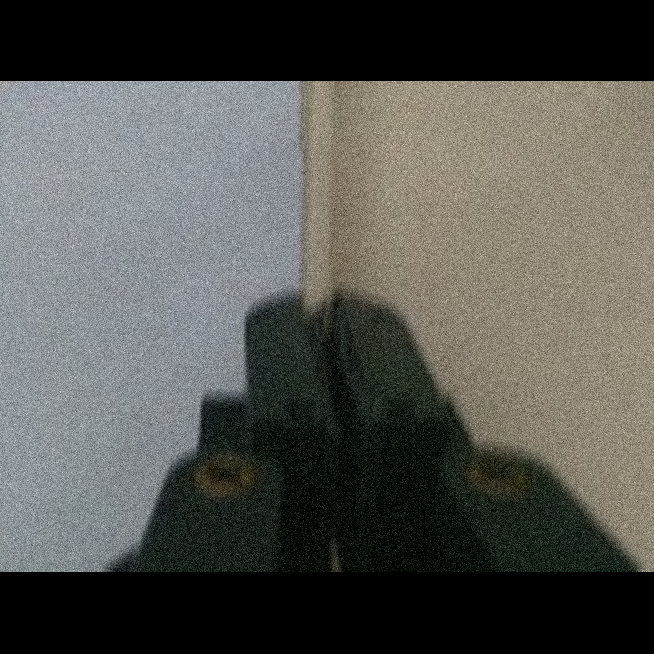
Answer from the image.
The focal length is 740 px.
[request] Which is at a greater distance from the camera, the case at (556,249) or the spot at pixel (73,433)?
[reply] The spot at pixel (73,433) is further.
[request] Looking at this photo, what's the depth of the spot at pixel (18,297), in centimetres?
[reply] It's about 27.3 cm away.
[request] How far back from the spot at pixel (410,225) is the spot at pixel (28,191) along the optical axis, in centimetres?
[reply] Approximately 20.3 cm.
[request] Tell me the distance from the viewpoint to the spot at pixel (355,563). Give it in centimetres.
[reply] Somewhere near 7.7 cm.
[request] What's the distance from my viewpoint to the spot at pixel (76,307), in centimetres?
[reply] 26.6 cm or so.
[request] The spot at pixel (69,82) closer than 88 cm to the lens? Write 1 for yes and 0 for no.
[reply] 1
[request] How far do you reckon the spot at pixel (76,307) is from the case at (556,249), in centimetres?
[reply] About 19.6 cm, straight-line.
